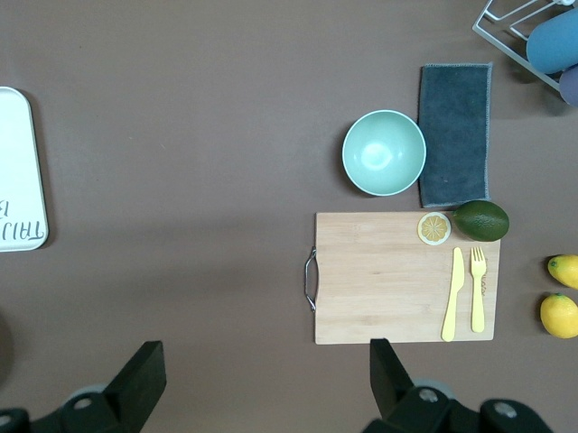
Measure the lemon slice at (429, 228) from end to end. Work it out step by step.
True size ≈ 5.7 cm
Endpoints: (417, 228), (450, 228)
Apparent size = 450 - 417 = 33 px
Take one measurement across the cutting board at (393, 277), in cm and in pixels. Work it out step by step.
True size ≈ 32.5 cm
Endpoints: (317, 278), (497, 276)
Apparent size = √((497 - 317)² + (278 - 276)²) = 180 px
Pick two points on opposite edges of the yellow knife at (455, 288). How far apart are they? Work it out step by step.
True size ≈ 16.9 cm
Endpoints: (447, 341), (461, 250)
Apparent size = √((461 - 447)² + (341 - 250)²) = 92 px
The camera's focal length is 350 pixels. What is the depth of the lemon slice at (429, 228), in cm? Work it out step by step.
Depth = focal length × true size / apparent size = 350 × 5.7 / 33 = 60.5 cm
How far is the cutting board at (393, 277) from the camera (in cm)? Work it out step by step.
Depth = focal length × true size / apparent size = 350 × 32.5 / 180 = 63.2 cm
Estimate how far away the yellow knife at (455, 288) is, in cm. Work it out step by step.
Depth = focal length × true size / apparent size = 350 × 16.9 / 92 = 64.3 cm
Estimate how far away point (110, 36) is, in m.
0.55
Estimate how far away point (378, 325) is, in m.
0.62
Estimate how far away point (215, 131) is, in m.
0.58
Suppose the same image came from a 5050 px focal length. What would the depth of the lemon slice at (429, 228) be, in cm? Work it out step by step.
Depth = focal length × true size / apparent size = 5050 × 5.7 / 33 = 872.3 cm
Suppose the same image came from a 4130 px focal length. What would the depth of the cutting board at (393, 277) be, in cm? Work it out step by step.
Depth = focal length × true size / apparent size = 4130 × 32.5 / 180 = 745.7 cm
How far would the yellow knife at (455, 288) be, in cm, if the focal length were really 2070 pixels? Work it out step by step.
Depth = focal length × true size / apparent size = 2070 × 16.9 / 92 = 380.2 cm
